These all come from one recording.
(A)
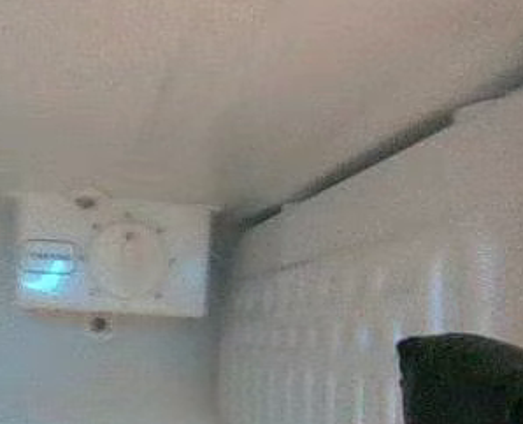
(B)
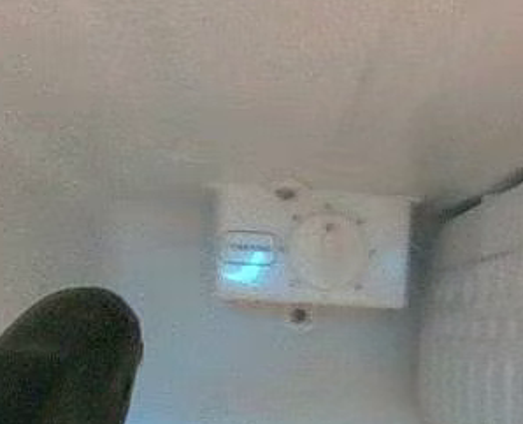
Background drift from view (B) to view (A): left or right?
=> left
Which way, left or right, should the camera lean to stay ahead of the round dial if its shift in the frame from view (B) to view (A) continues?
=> left
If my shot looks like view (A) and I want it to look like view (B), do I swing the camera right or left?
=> left
